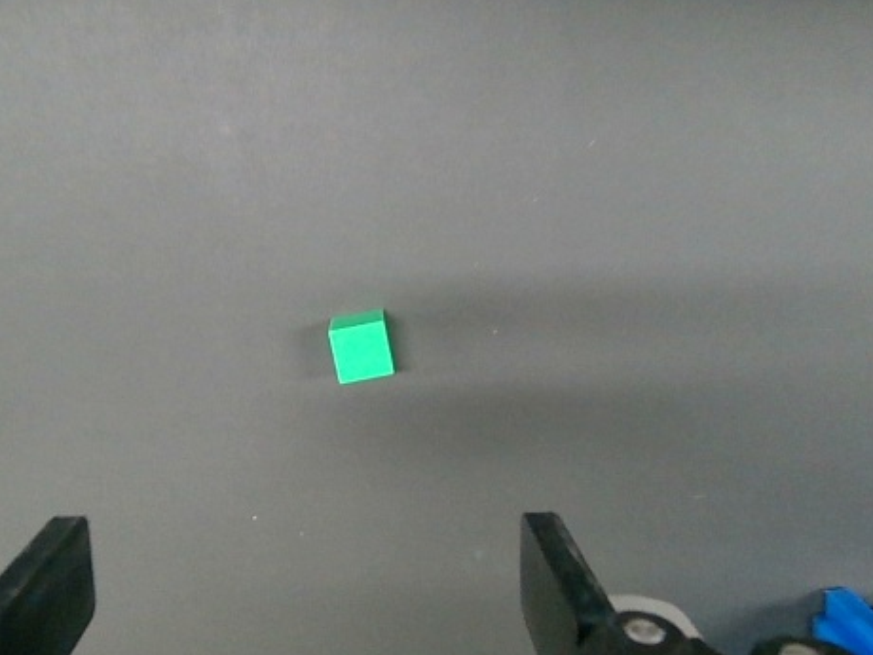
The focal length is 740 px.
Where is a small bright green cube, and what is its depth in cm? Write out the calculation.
Position in the image: (359, 342)
Edge pixels: (354, 315), (366, 378)
Size in pixels = √((366 − 354)² + (378 − 315)²) = 64 px
Actual size ≈ 4.1 cm
Depth = focal length × actual size / size in pixels = 740 × 4.1 / 64 = 47.4 cm
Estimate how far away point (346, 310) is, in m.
0.49
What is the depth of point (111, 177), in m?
0.47
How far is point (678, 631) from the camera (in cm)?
10.4
